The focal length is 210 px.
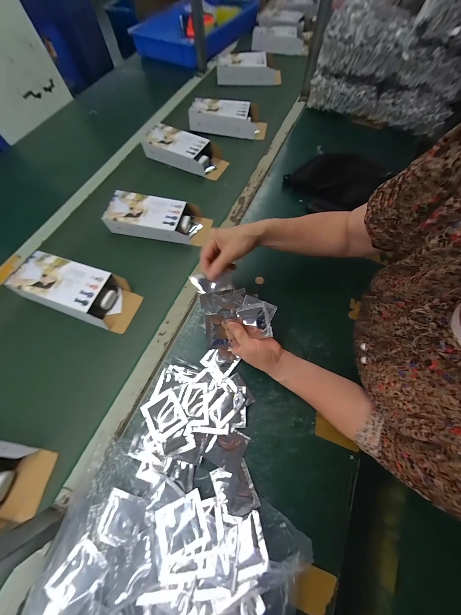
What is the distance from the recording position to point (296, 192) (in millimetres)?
636

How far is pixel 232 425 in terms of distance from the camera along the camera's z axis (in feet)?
1.26

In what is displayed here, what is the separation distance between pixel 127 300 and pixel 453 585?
4.837 feet

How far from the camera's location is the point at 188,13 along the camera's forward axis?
0.99 metres

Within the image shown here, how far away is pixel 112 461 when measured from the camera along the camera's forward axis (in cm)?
33.5

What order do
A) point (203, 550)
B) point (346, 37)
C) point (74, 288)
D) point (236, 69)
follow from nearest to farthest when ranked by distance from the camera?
point (203, 550) < point (74, 288) < point (346, 37) < point (236, 69)

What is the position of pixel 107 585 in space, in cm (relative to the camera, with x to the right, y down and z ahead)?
(-17.5, 39.7, 30.3)

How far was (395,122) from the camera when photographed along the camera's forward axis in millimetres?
748

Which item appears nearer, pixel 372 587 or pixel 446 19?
pixel 446 19

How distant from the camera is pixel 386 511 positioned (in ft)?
3.03

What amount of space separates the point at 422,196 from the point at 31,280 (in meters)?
0.67

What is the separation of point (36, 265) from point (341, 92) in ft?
3.78

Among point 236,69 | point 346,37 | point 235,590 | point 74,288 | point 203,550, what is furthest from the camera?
point 236,69

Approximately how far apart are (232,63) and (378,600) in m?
2.16

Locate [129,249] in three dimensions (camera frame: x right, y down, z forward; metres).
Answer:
(-0.272, -0.157, 0.574)

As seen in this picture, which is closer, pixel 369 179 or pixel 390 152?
pixel 369 179

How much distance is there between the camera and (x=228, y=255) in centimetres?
38.2

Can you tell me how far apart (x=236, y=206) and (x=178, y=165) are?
24.4cm

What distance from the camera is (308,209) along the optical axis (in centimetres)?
58.5

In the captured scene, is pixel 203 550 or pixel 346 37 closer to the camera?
pixel 203 550

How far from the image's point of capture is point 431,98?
0.68m

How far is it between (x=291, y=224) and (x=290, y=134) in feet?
2.07

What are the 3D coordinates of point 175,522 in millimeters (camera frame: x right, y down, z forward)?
(-85, 330, 328)
